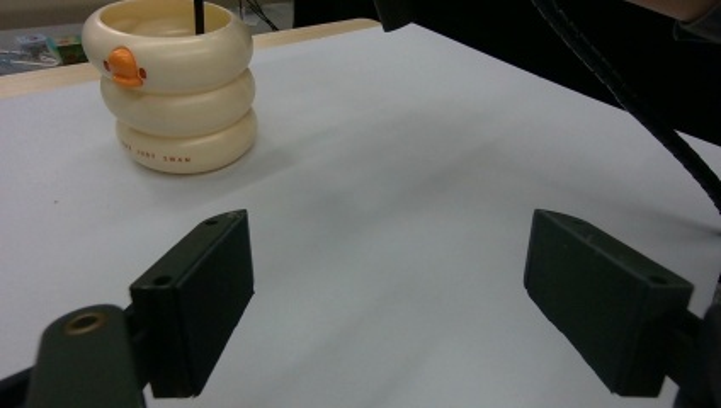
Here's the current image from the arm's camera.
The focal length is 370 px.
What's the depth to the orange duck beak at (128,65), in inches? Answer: 8.2 inches.
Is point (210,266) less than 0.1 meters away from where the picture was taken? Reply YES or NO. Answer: YES.
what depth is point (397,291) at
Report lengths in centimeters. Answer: 22.7 centimeters.
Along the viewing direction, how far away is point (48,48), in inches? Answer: 71.2 inches.
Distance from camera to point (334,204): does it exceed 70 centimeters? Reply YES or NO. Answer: NO.
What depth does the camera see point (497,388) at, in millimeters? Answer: 191 millimeters.
